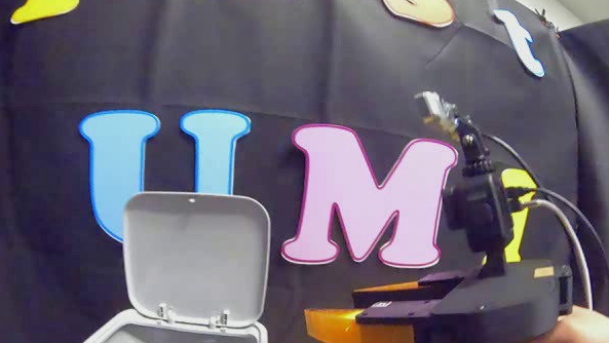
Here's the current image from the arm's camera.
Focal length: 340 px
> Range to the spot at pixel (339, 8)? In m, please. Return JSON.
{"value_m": 0.678}
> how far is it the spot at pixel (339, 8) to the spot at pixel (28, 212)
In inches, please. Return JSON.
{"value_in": 34.5}
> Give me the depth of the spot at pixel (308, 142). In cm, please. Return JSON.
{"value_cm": 64.5}
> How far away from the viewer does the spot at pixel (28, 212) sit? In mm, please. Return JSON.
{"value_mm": 538}
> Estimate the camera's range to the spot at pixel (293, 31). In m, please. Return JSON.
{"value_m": 0.656}
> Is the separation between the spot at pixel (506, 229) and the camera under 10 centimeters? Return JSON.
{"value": false}
